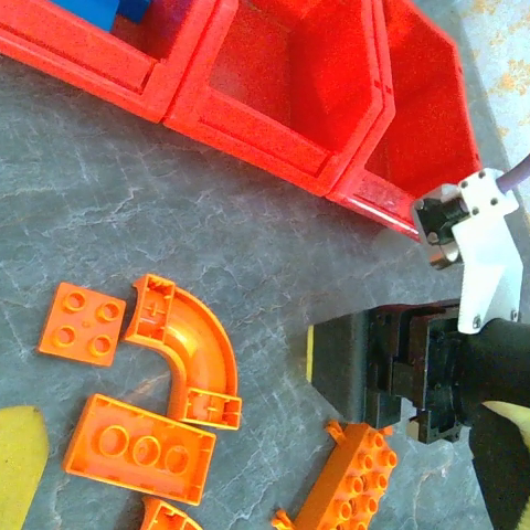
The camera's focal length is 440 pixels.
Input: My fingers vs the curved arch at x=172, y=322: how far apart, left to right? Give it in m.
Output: Something like 0.041m left.
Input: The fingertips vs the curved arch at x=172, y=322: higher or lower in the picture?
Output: The fingertips are lower in the picture.
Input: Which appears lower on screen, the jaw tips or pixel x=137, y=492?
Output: Pixel x=137, y=492 is lower in the image.
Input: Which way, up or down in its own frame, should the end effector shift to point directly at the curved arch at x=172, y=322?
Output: The gripper should go down.
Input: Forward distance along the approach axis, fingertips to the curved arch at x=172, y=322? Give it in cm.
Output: 11.3cm from the fingertips.
